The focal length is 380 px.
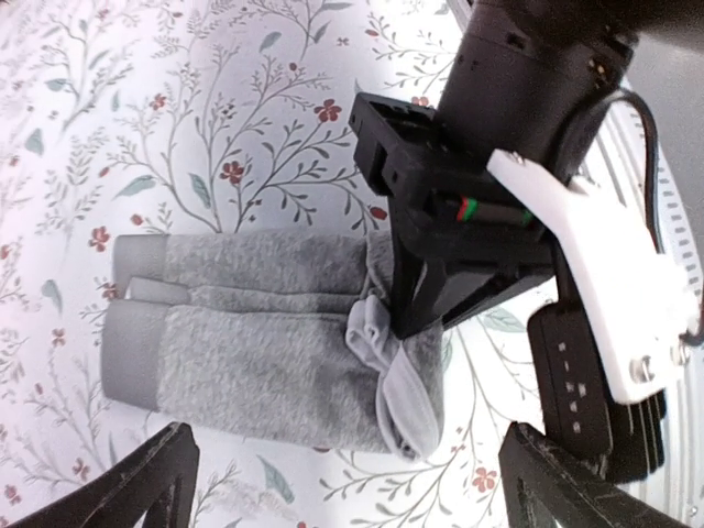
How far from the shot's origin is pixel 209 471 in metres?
0.172

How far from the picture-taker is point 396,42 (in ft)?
0.828

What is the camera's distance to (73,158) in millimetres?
213

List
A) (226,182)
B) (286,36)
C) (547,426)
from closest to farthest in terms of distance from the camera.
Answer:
(547,426), (226,182), (286,36)

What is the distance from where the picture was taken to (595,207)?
0.284 ft

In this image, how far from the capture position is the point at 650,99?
0.259 m

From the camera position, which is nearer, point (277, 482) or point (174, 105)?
point (277, 482)

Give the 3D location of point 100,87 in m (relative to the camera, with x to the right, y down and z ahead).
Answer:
(-0.196, -0.135, 0.230)

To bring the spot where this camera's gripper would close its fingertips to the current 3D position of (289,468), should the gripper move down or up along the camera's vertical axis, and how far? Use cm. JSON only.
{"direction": "down", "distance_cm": 5.9}

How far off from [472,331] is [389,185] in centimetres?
12.8

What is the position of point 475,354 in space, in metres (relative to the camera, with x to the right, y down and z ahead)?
(0.071, 0.054, 0.197)

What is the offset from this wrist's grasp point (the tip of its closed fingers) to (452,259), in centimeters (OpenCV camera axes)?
(3.1, -5.2, 1.5)

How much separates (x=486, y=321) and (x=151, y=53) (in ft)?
1.022

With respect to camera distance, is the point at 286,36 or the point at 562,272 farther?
the point at 286,36

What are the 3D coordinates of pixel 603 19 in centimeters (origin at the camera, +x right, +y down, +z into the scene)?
(6.8, -6.4, 7.0)

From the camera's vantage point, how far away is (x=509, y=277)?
0.416 feet

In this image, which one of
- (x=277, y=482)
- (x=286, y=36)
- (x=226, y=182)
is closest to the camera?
(x=277, y=482)

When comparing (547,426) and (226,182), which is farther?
(226,182)

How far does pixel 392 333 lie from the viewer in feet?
0.575

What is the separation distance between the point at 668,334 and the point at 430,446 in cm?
11.4

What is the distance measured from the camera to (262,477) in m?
0.173

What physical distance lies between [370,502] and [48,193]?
0.289 metres

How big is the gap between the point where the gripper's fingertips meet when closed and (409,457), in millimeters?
84

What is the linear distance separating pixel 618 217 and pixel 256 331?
0.157m

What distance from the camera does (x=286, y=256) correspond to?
19.0 centimetres

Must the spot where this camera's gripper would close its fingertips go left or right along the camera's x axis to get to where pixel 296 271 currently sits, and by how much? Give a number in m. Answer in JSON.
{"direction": "left", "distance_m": 0.027}

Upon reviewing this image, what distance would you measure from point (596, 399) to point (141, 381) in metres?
0.194
